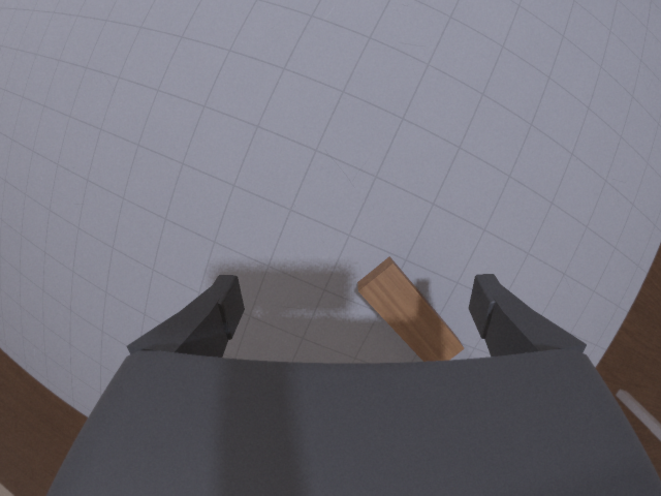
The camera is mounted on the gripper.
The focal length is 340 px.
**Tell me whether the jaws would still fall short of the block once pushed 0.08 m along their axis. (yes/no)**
no

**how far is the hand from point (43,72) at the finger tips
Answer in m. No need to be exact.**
0.33

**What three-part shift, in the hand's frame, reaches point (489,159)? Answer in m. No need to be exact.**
0.09 right; 0.04 up; 0.10 forward

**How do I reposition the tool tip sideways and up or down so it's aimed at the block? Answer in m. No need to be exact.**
0.03 right; 0.05 down

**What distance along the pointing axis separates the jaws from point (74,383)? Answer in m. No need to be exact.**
0.04

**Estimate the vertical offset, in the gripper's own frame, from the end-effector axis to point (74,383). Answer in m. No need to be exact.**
0.16 down

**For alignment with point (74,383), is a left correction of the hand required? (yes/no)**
yes

